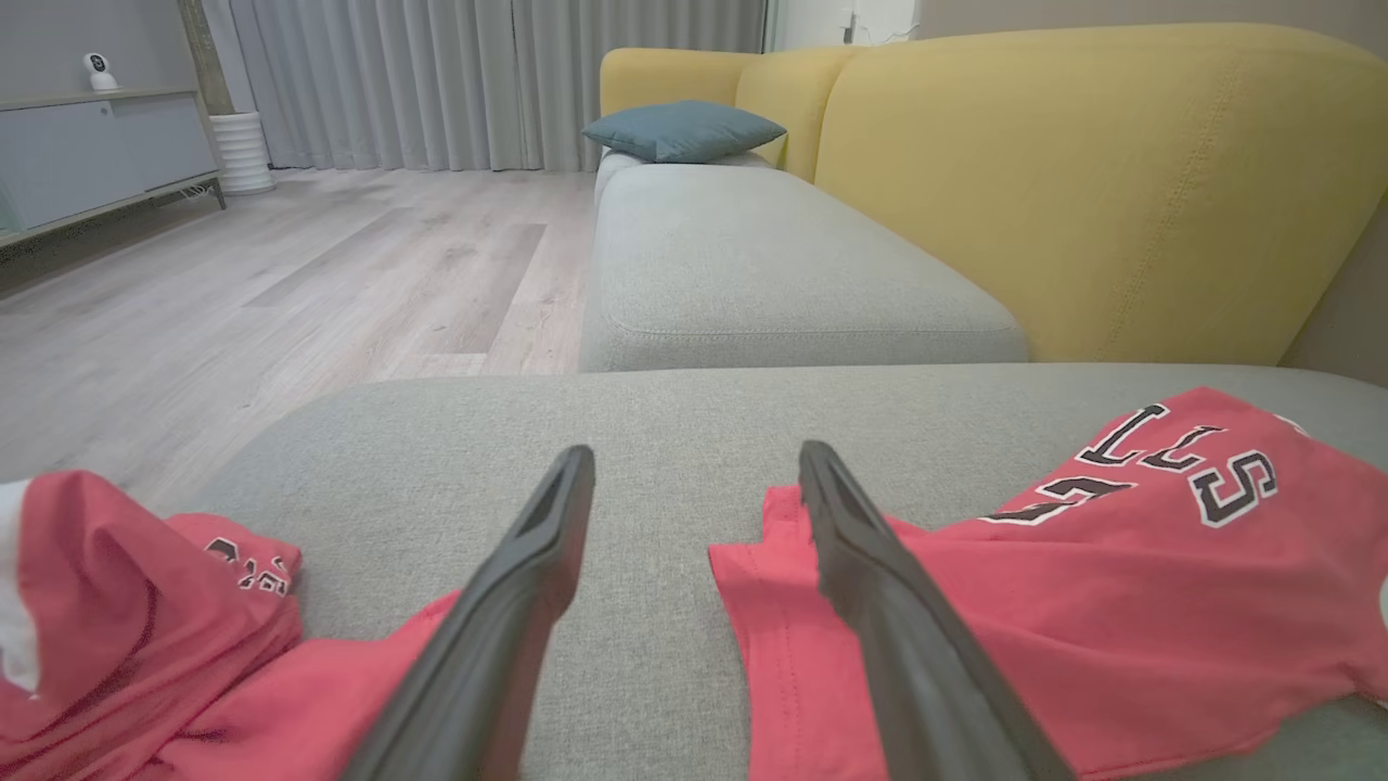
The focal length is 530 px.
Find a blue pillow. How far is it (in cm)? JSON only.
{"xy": [683, 128], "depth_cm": 155.0}
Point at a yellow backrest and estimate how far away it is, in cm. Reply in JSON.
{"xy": [1083, 184], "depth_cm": 62.6}
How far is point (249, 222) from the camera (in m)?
2.125
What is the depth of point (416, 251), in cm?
189.1
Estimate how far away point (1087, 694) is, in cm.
16.9
